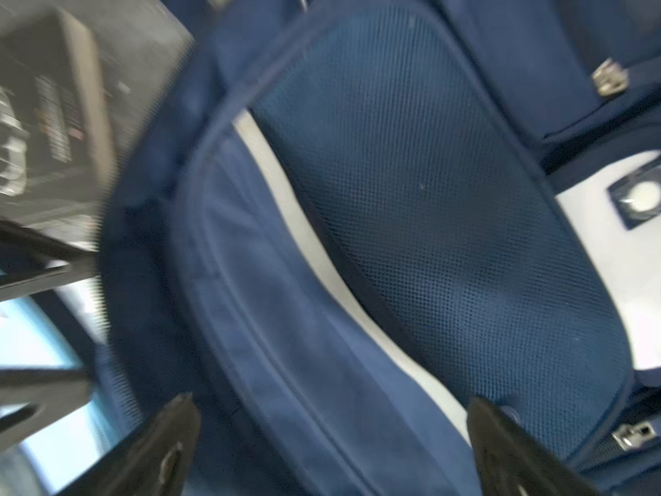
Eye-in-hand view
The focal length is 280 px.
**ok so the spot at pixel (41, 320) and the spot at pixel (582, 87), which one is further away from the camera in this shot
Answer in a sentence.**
Looking at the spot at pixel (41, 320) and the spot at pixel (582, 87), the one further back is the spot at pixel (41, 320).

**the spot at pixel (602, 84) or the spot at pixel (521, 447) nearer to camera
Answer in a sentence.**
Between the spot at pixel (602, 84) and the spot at pixel (521, 447), the one more in the foreground is the spot at pixel (521, 447).

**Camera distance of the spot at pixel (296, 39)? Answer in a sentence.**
In this image, the depth of the spot at pixel (296, 39) is roughly 11.2cm.

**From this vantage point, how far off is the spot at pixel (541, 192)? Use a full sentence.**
The distance from the camera to the spot at pixel (541, 192) comes out to 13.2cm.

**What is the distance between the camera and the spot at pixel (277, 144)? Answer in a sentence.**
The range from the camera to the spot at pixel (277, 144) is 12.2cm.

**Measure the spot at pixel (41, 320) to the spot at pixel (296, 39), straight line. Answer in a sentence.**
In the real scene, the spot at pixel (41, 320) and the spot at pixel (296, 39) are separated by 28.5cm, point to point.

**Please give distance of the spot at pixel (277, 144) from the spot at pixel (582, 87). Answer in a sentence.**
The Euclidean distance from the spot at pixel (277, 144) to the spot at pixel (582, 87) measures 14.1cm.

